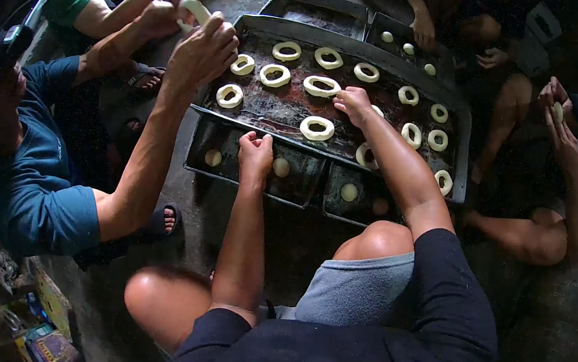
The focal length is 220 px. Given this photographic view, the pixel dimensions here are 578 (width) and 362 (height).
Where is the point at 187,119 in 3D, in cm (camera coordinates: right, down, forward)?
(-33.4, -20.3, 66.2)

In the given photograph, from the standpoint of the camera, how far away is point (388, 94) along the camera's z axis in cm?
61.3

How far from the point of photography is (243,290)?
0.332 metres

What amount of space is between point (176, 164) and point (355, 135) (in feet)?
1.882

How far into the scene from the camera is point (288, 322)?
33.5 cm

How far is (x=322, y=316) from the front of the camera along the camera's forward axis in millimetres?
356

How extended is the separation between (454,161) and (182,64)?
29.26 inches

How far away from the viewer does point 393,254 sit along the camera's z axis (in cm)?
27.1

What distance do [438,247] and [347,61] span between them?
57.3cm

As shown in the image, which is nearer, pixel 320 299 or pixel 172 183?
pixel 320 299

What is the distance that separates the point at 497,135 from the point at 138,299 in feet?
3.923

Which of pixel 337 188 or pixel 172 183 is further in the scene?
pixel 172 183

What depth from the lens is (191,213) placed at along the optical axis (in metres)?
0.667

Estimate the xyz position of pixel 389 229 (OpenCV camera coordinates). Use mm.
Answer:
(152, 72, 309)

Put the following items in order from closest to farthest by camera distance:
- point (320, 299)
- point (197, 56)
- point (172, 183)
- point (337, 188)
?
point (197, 56), point (320, 299), point (337, 188), point (172, 183)

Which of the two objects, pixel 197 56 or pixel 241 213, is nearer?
pixel 197 56

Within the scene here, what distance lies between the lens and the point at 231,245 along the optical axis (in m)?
0.355

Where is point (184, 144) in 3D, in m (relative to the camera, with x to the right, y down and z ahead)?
(-0.344, -0.123, 0.675)

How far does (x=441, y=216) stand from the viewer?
0.287m

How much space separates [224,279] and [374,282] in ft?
0.773

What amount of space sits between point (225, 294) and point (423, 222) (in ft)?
1.097

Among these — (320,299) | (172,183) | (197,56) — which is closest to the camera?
(197,56)

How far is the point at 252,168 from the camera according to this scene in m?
0.391
